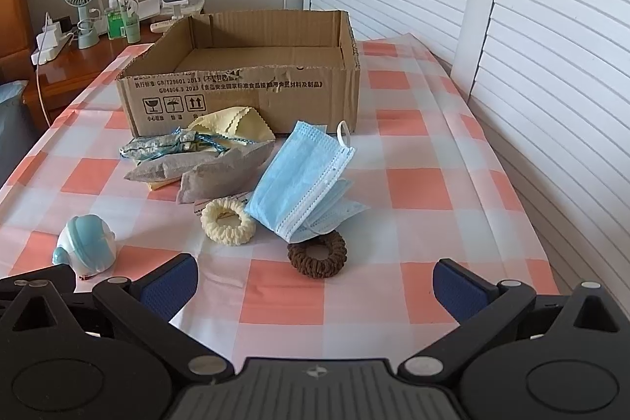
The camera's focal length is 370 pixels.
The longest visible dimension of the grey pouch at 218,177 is 7.5 centimetres.
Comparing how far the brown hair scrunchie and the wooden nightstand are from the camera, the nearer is the brown hair scrunchie.
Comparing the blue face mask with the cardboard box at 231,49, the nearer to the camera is the blue face mask.
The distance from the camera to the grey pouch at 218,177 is 28.6 centimetres.
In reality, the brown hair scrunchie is 4.0 centimetres wide.
